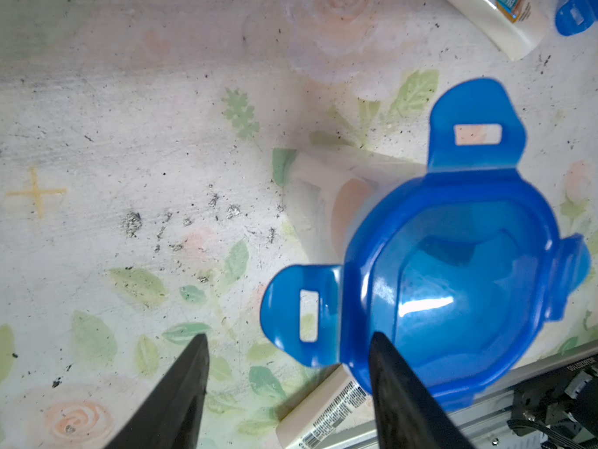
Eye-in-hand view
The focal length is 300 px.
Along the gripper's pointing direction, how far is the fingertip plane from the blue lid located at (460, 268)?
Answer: 1.8 cm
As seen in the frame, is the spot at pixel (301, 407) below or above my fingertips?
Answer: Below
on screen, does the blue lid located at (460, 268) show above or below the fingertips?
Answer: Above
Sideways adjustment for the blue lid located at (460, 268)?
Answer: Right by 5.9 cm
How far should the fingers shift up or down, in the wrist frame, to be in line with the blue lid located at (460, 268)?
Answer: Up by 1.7 cm
